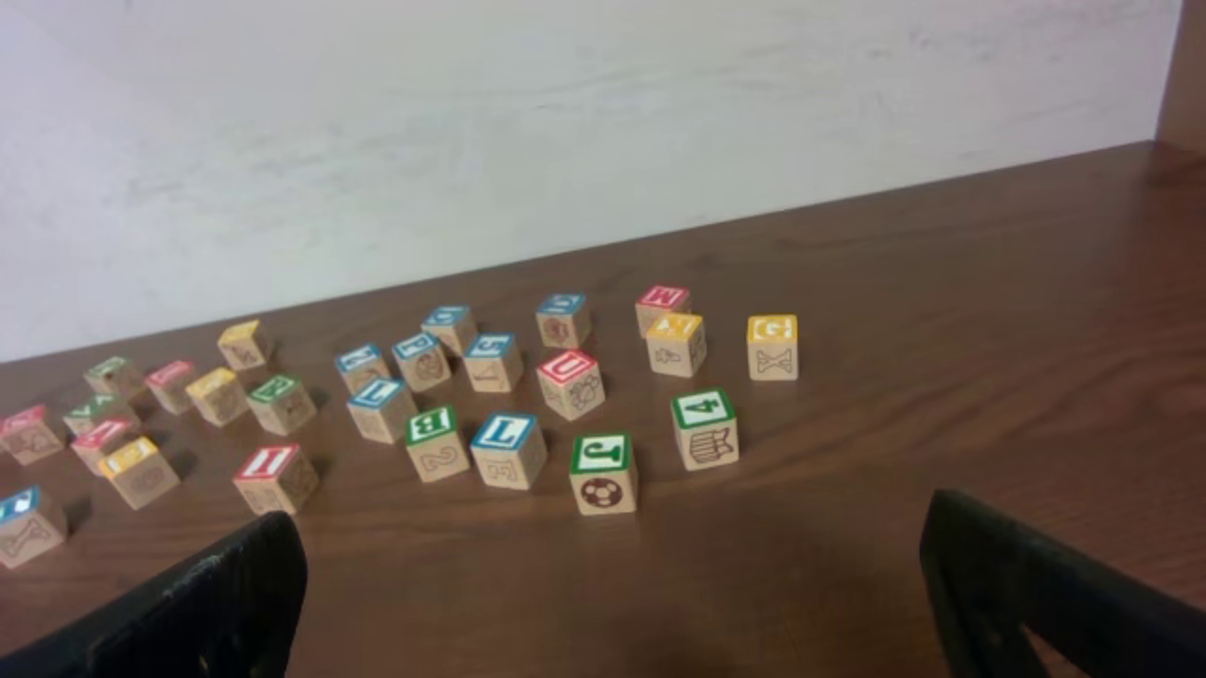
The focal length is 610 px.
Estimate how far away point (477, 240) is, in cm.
61.8
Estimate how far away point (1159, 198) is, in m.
0.498
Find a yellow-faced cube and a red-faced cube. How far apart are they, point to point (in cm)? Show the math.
Yellow-faced cube: pixel (675, 341), depth ~ 39.8 cm
Red-faced cube: pixel (571, 379), depth ~ 38.3 cm
Gap across the image ~ 7.1 cm
Depth gap = 39.8 - 38.3 = 1.5 cm
Straight-line distance = sqrt(gap across the image**2 + depth gap**2) = sqrt(7.1**2 + 1.5**2) = 7.3 cm
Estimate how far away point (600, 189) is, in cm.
59.9
